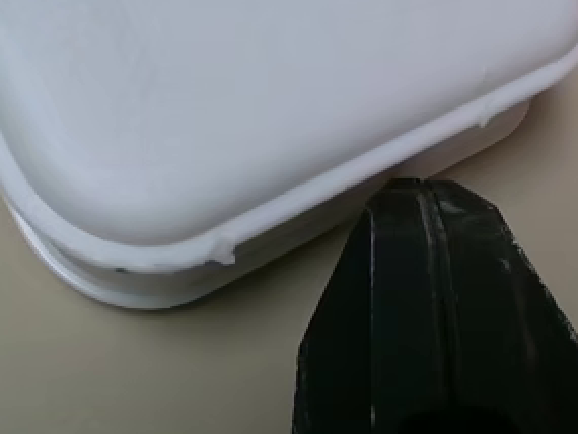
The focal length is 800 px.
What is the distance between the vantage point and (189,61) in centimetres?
9.3

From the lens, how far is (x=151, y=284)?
102mm

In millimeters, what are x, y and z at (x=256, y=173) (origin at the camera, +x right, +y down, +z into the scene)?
(-4, -5, 91)

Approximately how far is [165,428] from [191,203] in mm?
37

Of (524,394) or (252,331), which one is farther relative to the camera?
(252,331)

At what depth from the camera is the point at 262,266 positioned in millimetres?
116

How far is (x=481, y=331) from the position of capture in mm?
82

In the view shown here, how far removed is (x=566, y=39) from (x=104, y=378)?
7.8 cm

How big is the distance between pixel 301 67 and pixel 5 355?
55mm

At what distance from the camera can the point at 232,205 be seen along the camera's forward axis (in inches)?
3.60

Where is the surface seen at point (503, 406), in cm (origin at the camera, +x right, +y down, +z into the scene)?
(2.0, 1.8, 7.5)

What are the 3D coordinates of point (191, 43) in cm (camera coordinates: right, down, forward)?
(-1.1, -2.0, 9.4)

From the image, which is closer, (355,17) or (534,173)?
(355,17)

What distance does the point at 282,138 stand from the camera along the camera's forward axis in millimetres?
92

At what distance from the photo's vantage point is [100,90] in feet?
0.30

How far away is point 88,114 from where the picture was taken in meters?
0.09

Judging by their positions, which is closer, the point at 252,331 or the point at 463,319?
the point at 463,319

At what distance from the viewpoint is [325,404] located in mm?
80

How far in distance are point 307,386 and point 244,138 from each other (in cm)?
2.8

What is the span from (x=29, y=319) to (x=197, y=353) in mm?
23

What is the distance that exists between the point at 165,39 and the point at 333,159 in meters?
0.02
